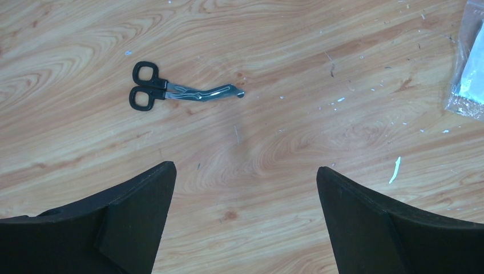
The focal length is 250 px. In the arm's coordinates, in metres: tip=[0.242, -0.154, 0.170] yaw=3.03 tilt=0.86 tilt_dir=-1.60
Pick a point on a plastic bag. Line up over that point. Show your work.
Plastic bag: at (466, 98)
Where the gripper would land: (259, 152)
Error right in the image ≈ 0.230 m
Error up in the image ≈ 0.066 m
Image right, in the arm's axes = (cos(yaw), sin(yaw)) = (cos(3.03), sin(3.03)) = (-0.994, 0.111)
Image up, in the arm's axes = (-sin(yaw), cos(yaw)) = (-0.111, -0.994)
Move = error right * image right + error up * image up = 0.230 * (-0.994, 0.111) + 0.066 * (-0.111, -0.994) = (-0.236, -0.040) m
New position = tip + move = (0.242, -0.154) + (-0.236, -0.040) = (0.006, -0.194) m
Distance to move = sqrt((-0.236)^2 + (-0.040)^2) = 0.239 m
Already lined up (within 0.02 m)? 0.239 >= 0.02, so no
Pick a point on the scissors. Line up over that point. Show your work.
Scissors: at (160, 89)
Where the gripper would land: (259, 152)
Error right in the image ≈ -0.124 m
Error up in the image ≈ 0.077 m
Image right, in the arm's axes = (cos(yaw), sin(yaw)) = (cos(3.03), sin(3.03)) = (-0.994, 0.111)
Image up, in the arm's axes = (-sin(yaw), cos(yaw)) = (-0.111, -0.994)
Move = error right * image right + error up * image up = -0.124 * (-0.994, 0.111) + 0.077 * (-0.111, -0.994) = (0.115, -0.090) m
New position = tip + move = (0.242, -0.154) + (0.115, -0.090) = (0.357, -0.244) m
Distance to move = sqrt(0.115^2 + (-0.090)^2) = 0.146 m
Already lined up (within 0.02 m)? 0.146 >= 0.02, so no
